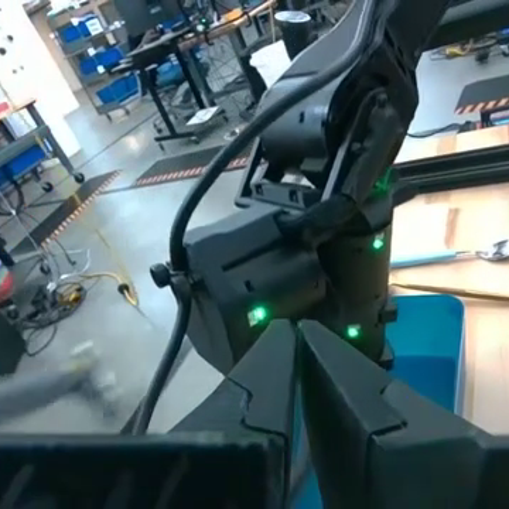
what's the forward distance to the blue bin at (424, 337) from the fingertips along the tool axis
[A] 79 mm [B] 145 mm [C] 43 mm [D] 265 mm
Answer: [D] 265 mm
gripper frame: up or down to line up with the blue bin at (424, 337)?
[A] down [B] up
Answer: [A] down
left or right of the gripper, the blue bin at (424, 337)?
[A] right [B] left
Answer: [A] right
